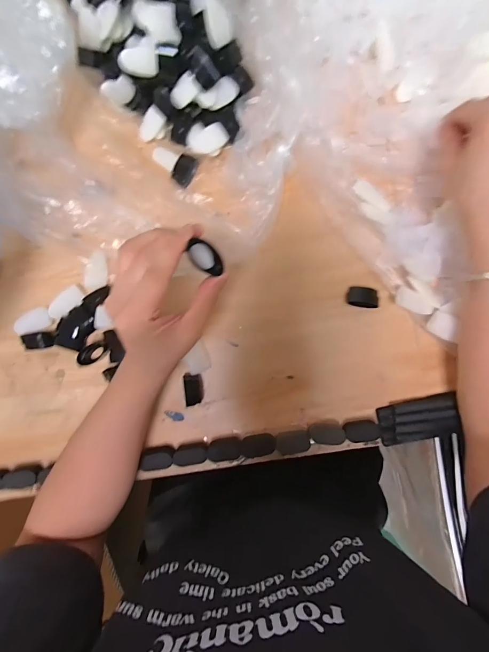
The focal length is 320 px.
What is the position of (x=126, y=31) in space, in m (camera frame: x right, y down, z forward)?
(-0.123, -0.307, 0.335)

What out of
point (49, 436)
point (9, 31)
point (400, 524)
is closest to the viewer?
point (9, 31)

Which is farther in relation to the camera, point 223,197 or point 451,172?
point 223,197

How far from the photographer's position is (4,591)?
0.264 metres

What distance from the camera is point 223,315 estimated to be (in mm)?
358

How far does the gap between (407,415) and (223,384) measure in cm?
20.2

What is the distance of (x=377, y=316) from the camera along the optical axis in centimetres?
35.1

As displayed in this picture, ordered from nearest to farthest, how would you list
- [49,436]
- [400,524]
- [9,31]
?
[9,31] → [49,436] → [400,524]

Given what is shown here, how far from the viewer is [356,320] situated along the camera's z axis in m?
0.355

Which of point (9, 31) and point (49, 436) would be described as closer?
point (9, 31)

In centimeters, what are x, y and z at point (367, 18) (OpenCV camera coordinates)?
(12.5, -31.3, 32.7)

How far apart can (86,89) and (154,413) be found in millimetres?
361

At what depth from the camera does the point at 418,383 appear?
13.77 inches

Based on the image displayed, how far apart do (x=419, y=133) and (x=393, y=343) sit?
22.4 centimetres

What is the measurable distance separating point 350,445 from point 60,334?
13.68 inches

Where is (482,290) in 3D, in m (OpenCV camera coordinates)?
(0.215, -0.032, 0.290)

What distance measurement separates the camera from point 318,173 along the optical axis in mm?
329

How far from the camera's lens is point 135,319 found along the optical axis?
0.739 feet

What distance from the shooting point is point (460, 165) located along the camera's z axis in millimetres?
276

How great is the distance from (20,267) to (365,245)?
0.387 meters

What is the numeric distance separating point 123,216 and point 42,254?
0.347ft

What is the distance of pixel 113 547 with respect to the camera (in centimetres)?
47.8
